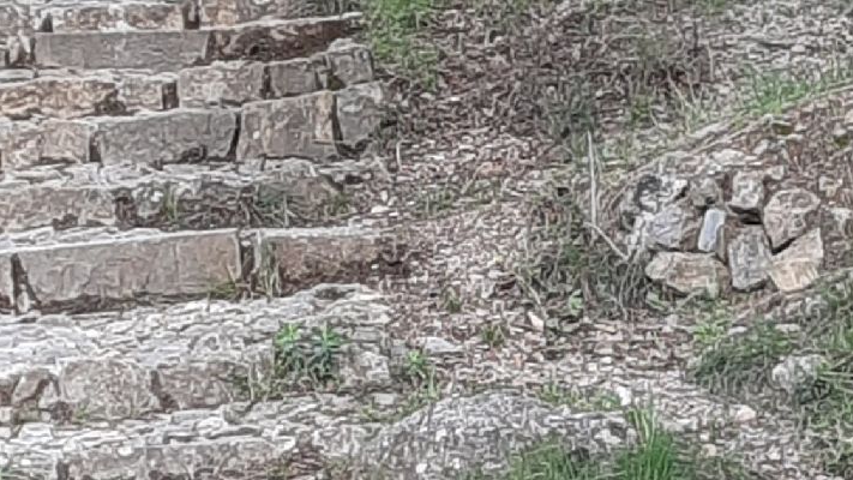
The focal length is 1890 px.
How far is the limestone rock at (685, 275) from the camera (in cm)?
343.6
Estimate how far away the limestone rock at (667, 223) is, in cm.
349.0
